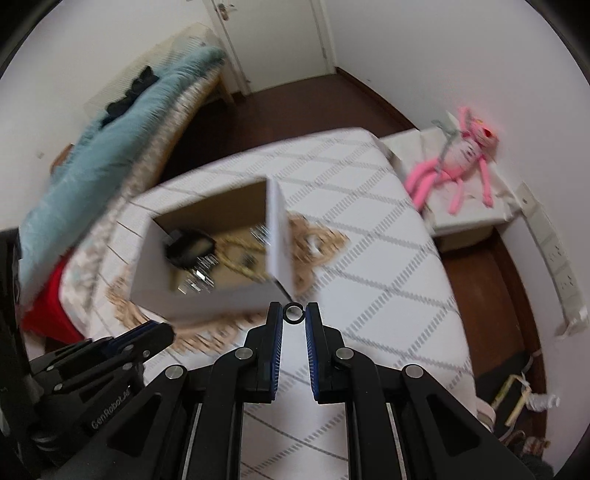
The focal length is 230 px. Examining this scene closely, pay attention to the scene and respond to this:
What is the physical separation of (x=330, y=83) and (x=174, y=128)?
152.4 cm

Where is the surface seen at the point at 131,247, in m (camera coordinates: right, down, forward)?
(-0.304, -0.007, 0.350)

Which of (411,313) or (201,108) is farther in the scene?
(201,108)

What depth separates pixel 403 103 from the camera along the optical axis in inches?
35.81

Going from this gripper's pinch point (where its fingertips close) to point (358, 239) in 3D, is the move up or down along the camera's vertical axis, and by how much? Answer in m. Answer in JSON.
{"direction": "up", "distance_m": 0.050}

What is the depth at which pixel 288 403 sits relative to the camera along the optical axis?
0.585ft

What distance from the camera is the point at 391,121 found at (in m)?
1.11

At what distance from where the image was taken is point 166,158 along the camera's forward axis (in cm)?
73.1

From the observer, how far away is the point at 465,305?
54.5 centimetres

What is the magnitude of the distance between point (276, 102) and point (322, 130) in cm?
70.6

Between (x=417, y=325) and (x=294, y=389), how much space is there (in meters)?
0.13

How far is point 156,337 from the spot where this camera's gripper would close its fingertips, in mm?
103

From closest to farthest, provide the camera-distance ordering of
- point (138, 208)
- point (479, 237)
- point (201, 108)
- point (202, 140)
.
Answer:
point (138, 208)
point (479, 237)
point (202, 140)
point (201, 108)

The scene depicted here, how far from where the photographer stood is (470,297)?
55.1 cm

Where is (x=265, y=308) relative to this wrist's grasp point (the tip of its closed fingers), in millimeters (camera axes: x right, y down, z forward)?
(-30, 22, 99)

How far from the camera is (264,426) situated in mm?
169

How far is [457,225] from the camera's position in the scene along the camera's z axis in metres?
0.48

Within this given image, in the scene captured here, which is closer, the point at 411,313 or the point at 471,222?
the point at 411,313

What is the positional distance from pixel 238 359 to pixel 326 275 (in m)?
0.17

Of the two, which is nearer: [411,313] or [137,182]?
[411,313]

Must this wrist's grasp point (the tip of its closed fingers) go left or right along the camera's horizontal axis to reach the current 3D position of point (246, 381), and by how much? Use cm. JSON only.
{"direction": "left", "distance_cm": 1.7}

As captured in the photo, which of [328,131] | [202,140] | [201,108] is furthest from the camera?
[201,108]

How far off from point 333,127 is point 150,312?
1.28m

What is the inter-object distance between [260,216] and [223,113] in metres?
1.92

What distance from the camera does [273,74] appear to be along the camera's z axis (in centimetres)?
167.8

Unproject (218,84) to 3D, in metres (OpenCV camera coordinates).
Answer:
(-0.679, -1.522, 1.581)

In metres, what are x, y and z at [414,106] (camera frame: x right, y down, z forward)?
(0.589, -0.700, 0.824)
